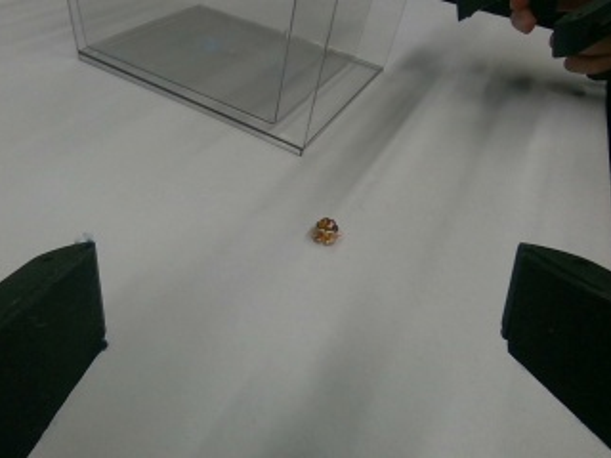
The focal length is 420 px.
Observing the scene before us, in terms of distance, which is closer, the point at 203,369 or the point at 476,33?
the point at 203,369

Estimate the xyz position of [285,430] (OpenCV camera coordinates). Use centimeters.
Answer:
(-0.7, 7.1, 14.6)

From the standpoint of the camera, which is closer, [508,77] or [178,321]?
[178,321]

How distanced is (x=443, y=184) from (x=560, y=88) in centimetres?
21.9

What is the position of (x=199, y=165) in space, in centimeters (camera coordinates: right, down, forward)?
(-6.1, -3.7, 23.4)

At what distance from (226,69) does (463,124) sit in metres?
0.179

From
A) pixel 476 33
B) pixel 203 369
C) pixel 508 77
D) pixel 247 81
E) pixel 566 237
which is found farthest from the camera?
pixel 476 33

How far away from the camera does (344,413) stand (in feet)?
0.506

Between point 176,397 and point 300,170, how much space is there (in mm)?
147

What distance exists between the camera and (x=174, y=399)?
0.144 m

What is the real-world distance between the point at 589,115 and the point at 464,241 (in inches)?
8.93

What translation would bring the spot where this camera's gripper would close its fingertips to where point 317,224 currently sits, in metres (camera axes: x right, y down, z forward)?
(0.007, -0.010, 0.093)

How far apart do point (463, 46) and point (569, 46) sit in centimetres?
18.2

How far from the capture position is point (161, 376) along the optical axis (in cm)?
14.9

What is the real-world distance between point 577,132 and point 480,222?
0.166 meters

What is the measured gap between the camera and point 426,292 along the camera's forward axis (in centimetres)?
20.2

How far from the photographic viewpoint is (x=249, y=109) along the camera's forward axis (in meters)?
0.276

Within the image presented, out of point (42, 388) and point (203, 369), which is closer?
point (42, 388)

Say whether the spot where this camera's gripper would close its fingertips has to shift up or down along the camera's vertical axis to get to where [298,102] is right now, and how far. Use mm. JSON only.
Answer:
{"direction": "up", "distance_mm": 84}

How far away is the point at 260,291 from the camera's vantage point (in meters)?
0.184

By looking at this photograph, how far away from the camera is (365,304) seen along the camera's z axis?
0.624 ft

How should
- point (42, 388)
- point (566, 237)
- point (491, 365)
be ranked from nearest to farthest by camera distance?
point (42, 388) → point (491, 365) → point (566, 237)

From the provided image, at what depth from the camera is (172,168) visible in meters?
0.227

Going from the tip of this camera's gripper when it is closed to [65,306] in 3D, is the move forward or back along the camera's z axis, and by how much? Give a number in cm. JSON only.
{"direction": "back", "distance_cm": 4.3}

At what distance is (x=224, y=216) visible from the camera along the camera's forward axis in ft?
0.688

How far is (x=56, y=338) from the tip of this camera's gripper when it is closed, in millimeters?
63

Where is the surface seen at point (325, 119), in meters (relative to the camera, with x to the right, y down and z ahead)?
(0.013, -0.076, 0.291)
